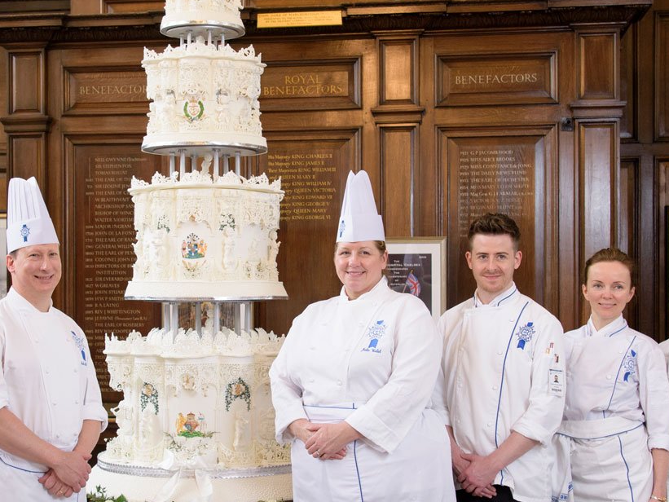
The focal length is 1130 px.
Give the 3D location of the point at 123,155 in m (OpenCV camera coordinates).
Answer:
(-1.43, -0.65, 7.55)

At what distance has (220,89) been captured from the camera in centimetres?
494

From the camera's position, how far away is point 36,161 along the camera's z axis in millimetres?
7489

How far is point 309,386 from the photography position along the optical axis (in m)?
4.18

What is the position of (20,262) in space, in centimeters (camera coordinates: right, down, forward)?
(-110, 4, 388)

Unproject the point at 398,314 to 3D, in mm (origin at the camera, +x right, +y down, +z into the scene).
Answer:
(225, 229, 4101)

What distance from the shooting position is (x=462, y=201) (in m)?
7.38

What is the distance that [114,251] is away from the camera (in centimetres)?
755

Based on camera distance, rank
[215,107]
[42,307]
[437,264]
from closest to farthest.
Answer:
[42,307], [215,107], [437,264]

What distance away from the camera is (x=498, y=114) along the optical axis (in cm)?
736

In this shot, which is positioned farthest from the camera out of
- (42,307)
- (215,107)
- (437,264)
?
(437,264)

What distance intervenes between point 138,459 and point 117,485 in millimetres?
176

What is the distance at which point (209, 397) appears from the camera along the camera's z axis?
4.83 metres

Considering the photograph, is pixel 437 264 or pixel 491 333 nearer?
pixel 491 333

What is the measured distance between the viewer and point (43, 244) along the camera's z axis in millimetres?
3896

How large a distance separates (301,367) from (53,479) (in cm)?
99

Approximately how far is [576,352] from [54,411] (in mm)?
1977

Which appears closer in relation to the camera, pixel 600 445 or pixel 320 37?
pixel 600 445

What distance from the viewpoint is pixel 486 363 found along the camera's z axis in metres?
4.27

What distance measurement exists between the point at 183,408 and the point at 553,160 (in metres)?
3.43

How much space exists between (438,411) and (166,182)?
156cm

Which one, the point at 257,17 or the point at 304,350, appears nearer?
the point at 304,350

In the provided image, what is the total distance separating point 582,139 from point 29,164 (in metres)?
3.62
